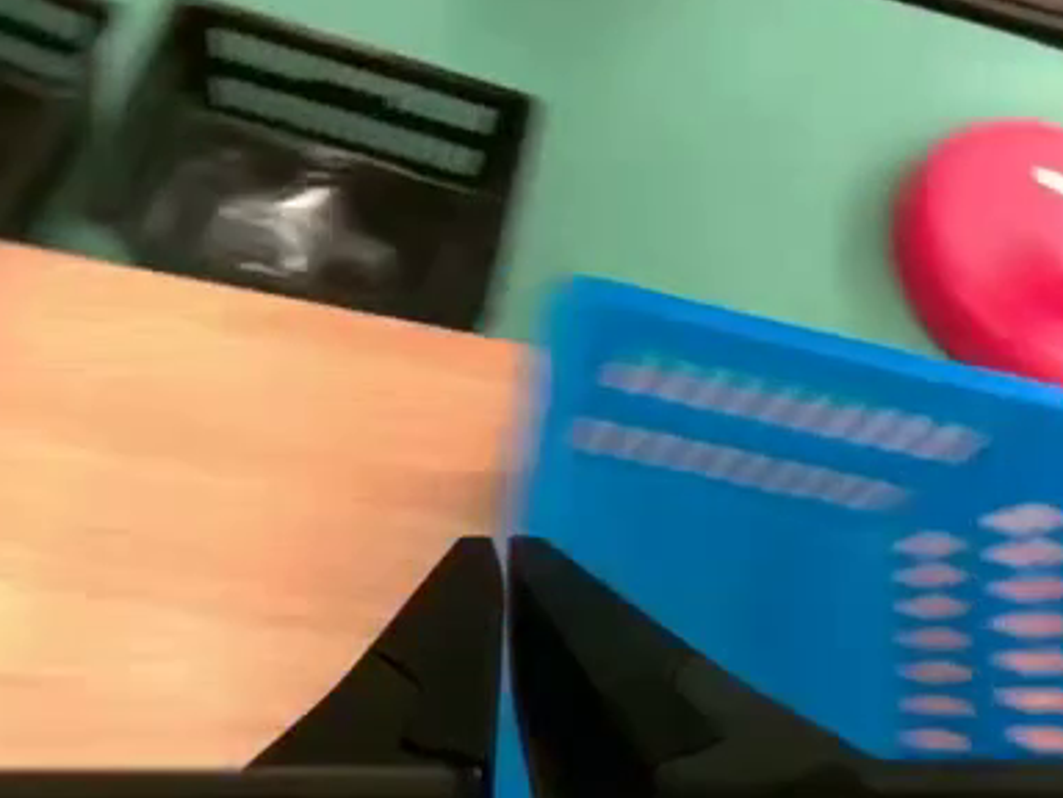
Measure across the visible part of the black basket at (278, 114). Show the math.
Actual size ≈ 16.7 cm
Edge pixels: (123, 119), (506, 221)
Apparent size = √((506 − 123)² + (221 − 119)²) = 396 px
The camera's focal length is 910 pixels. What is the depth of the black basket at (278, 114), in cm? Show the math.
Distance = focal length × actual size / apparent size = 910 × 16.7 / 396 = 38.4 cm
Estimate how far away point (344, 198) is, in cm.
39.4
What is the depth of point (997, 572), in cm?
17.8
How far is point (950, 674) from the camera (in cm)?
18.4
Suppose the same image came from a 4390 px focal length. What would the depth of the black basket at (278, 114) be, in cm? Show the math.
Distance = focal length × actual size / apparent size = 4390 × 16.7 / 396 = 185.1 cm
